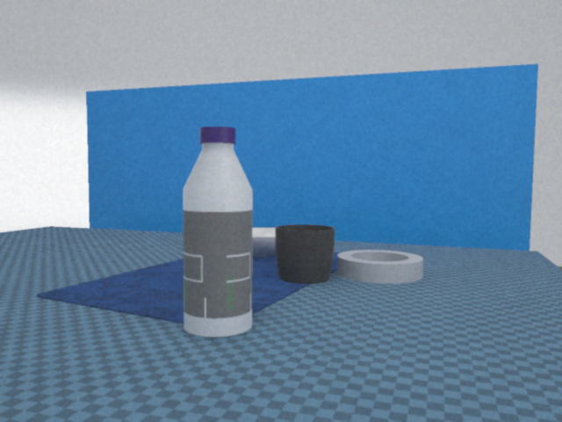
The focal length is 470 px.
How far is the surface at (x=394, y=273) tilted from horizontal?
90°
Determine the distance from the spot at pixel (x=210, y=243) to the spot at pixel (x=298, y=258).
20.4 centimetres
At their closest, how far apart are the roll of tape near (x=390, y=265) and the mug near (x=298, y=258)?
1.8 centimetres
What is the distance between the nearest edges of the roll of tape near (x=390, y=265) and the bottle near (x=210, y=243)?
20.9 centimetres
